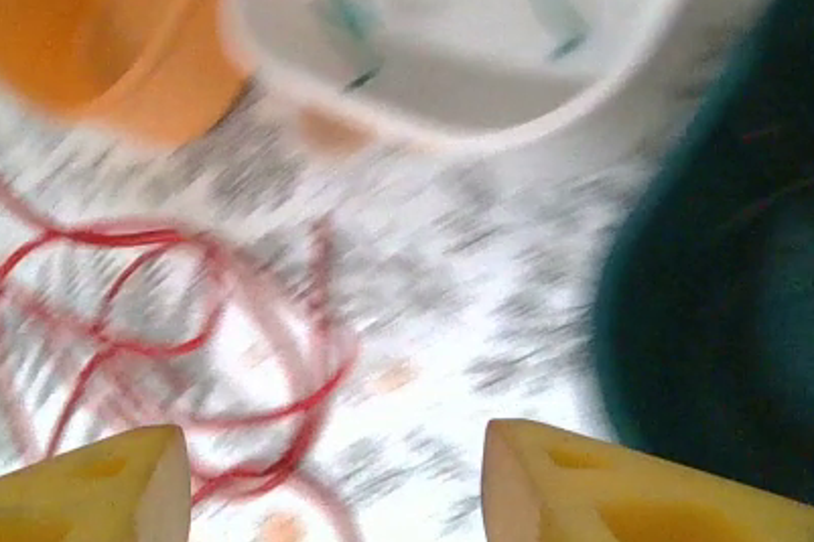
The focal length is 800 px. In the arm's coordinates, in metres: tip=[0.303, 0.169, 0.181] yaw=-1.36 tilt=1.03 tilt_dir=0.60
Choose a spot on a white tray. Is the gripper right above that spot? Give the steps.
White tray: pixel (471, 59)
Spot straight below the gripper: (650, 517)
Offset right in the image ≈ -0.032 m
Offset up in the image ≈ 0.159 m
Image right, in the arm's axes = (cos(yaw), sin(yaw)) = (cos(-1.36), sin(-1.36)) = (0.209, -0.978)
Image up, in the arm's axes = (-sin(yaw), cos(yaw)) = (0.978, 0.209)
Move = offset right · image right + offset up · image up = -0.032 · (0.209, -0.978) + 0.159 · (0.978, 0.209) = (0.149, 0.065) m
Target = tip + move = (0.303, 0.169) + (0.149, 0.065) = (0.452, 0.234) m
Distance to move = √(0.149² + 0.065²) = 0.163 m
Lined up (within 0.02 m)? 0.163 ≥ 0.02, so no
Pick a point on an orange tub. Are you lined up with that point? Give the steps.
Orange tub: pixel (92, 17)
Spot straight below the gripper: (650, 517)
Offset right in the image ≈ -0.245 m
Offset up in the image ≈ 0.265 m
Image right, in the arm's axes = (cos(yaw), sin(yaw)) = (cos(-1.36), sin(-1.36)) = (0.209, -0.978)
Image up, in the arm's axes = (-sin(yaw), cos(yaw)) = (0.978, 0.209)
Move = offset right · image right + offset up · image up = -0.245 · (0.209, -0.978) + 0.265 · (0.978, 0.209) = (0.208, 0.295) m
Target = tip + move = (0.303, 0.169) + (0.208, 0.295) = (0.511, 0.464) m
Distance to move = √(0.208² + 0.295²) = 0.361 m
Lined up (within 0.02 m)? 0.361 ≥ 0.02, so no
